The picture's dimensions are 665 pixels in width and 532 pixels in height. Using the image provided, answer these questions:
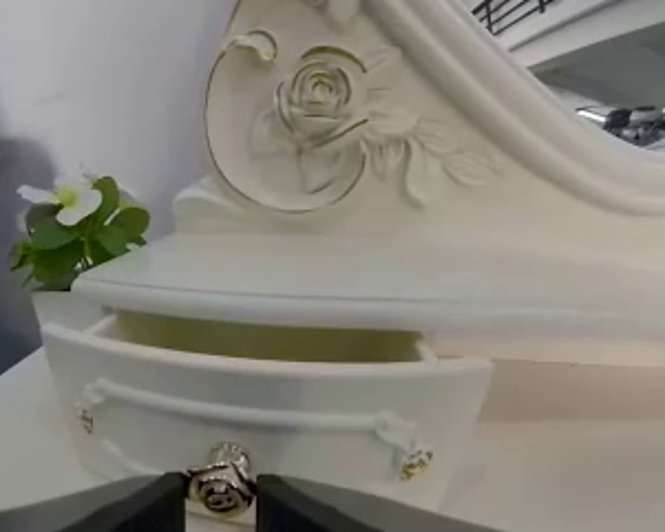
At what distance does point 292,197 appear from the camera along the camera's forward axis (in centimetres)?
25.0

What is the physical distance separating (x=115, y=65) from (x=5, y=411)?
0.36m

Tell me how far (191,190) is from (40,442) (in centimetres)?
21.4

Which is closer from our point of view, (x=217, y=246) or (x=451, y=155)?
(x=217, y=246)

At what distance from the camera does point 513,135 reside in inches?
9.36

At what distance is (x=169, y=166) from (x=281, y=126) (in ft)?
0.53

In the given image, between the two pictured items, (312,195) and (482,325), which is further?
(312,195)

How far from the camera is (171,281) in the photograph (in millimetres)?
137

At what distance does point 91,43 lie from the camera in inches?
11.23

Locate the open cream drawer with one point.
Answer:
[325,411]

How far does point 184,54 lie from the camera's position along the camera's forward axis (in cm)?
29.7

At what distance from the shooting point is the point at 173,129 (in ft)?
1.04

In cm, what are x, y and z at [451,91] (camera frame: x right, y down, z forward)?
(8.7, -12.1, 23.2)

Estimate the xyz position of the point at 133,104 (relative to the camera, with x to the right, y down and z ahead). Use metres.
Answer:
(-0.201, -0.185, 0.307)

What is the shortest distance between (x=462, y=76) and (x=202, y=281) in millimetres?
219

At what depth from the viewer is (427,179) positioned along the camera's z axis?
0.830 feet

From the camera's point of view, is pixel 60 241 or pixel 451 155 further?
pixel 451 155

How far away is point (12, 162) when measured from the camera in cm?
31.4
